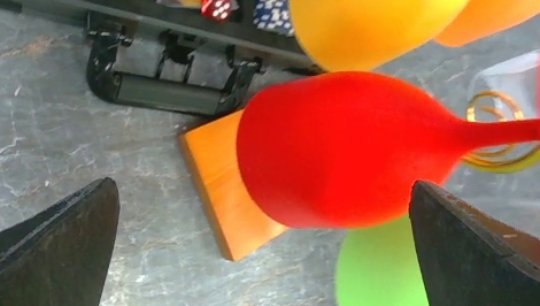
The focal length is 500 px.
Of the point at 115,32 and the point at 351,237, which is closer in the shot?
the point at 351,237

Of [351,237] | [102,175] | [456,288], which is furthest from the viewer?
[102,175]

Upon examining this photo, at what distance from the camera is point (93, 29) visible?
1.178 ft

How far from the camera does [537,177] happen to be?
29.82 inches

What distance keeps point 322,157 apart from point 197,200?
24.0cm

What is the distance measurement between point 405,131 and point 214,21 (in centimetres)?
24.7

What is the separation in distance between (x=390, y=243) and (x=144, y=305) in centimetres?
22.5

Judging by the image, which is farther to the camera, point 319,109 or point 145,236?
point 145,236

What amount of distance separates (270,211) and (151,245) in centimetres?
18.2

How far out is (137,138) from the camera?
41.5 centimetres

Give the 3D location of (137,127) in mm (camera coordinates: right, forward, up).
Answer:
(-111, 416, 22)

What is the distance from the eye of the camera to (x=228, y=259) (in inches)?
17.45

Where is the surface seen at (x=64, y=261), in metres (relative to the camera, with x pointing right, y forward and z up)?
(-0.045, 0.109, -0.024)

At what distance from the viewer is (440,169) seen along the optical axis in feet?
0.678

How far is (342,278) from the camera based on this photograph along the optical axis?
0.292 metres

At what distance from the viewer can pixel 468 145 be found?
0.194m

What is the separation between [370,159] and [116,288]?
270 mm

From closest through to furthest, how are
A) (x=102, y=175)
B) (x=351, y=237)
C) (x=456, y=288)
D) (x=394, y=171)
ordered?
(x=456, y=288) → (x=394, y=171) → (x=351, y=237) → (x=102, y=175)

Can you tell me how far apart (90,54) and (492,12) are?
0.289 meters

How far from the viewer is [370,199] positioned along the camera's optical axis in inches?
8.61

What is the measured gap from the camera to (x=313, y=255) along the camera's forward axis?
507 mm

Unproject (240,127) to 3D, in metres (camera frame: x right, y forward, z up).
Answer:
(-0.016, 0.264, 0.014)

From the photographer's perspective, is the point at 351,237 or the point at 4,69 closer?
the point at 351,237
